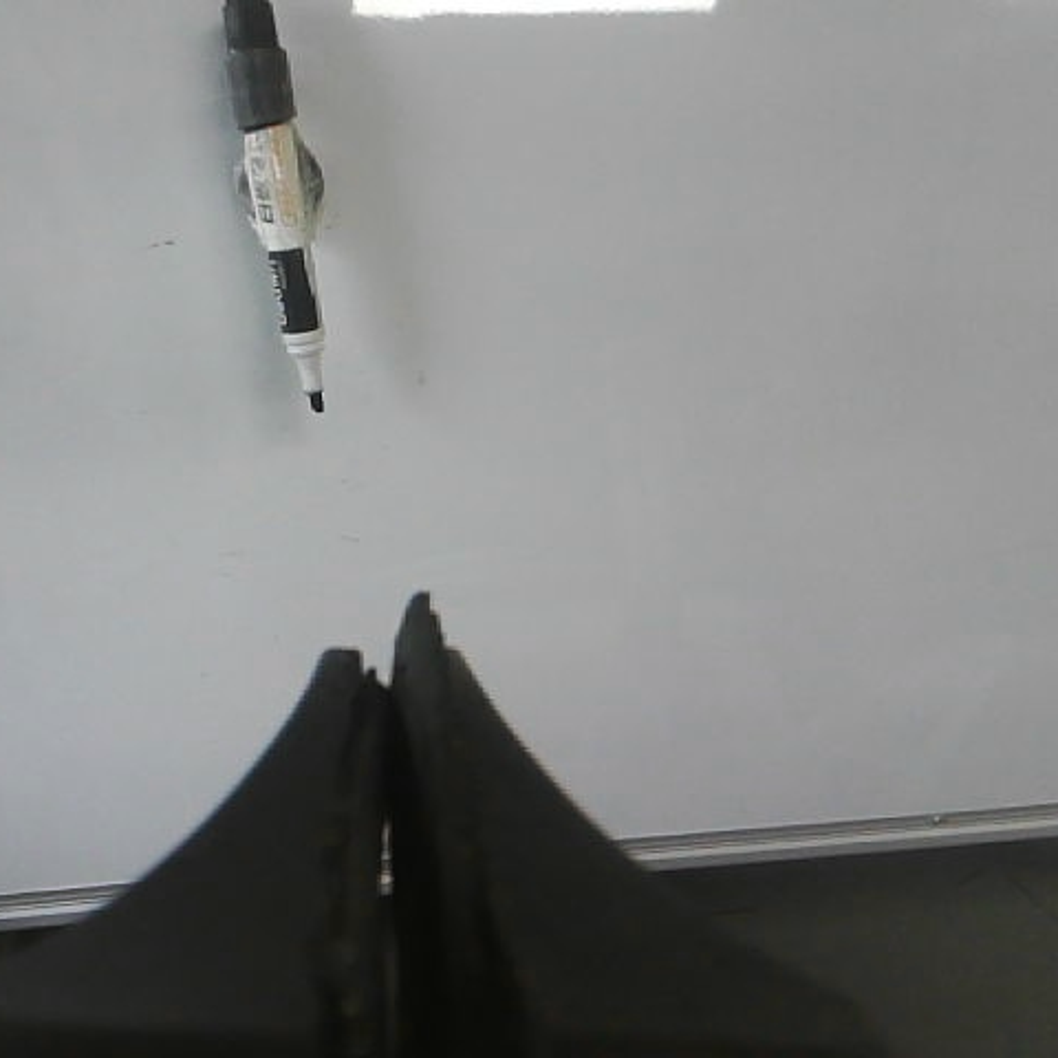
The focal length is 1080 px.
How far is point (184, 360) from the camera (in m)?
0.398
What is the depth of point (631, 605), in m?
0.448
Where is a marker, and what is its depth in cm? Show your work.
Pixel: (278, 199)
Edge pixels: (247, 209), (322, 199)
Size in the image = √((322 - 247)² + (209 - 199)²) = 76 px
Physical size ≈ 2.7 cm
Depth = focal length · physical size / size in the image = 1080 · 2.7 / 76 = 38.4 cm
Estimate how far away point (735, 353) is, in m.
0.413
